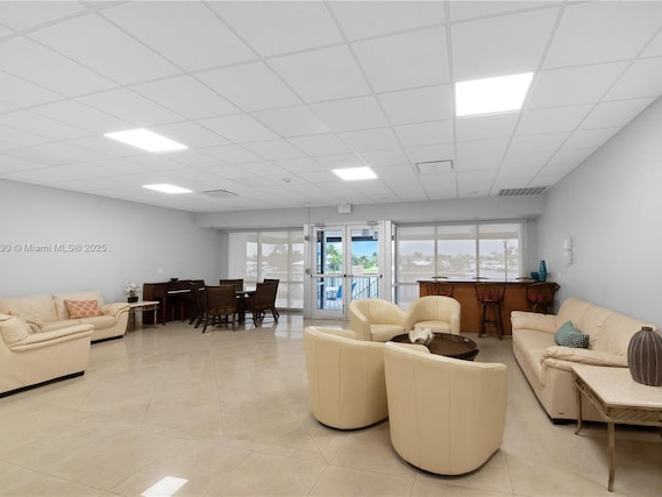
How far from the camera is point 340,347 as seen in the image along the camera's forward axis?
9.51 feet

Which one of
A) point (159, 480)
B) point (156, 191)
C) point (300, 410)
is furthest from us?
point (156, 191)

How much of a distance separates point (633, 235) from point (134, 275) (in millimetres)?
8728

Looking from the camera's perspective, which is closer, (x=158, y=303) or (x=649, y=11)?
(x=649, y=11)

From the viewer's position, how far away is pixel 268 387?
412 centimetres

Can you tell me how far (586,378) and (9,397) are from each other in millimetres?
5512

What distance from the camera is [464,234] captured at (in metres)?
8.53

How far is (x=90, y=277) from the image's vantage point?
23.0 feet

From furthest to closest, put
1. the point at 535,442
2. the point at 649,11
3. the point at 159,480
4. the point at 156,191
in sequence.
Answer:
1. the point at 156,191
2. the point at 535,442
3. the point at 159,480
4. the point at 649,11

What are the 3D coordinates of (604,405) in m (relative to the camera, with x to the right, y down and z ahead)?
(1.80, 1.03, 2.32)

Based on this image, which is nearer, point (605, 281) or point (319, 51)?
point (319, 51)

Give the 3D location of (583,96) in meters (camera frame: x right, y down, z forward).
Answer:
(2.11, -1.28, 2.95)

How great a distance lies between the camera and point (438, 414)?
229 centimetres

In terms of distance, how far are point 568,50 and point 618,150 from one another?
7.14 feet

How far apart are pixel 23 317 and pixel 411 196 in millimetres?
7148

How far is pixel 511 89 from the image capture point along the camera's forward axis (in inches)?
112

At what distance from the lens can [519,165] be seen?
5.10 metres

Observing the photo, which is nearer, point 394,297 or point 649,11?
point 649,11

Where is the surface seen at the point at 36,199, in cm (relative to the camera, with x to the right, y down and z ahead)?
(-519, -86, 617)

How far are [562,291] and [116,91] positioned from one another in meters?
6.76

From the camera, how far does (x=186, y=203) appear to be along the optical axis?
8209mm

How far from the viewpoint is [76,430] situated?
10.0ft

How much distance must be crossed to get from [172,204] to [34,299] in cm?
337
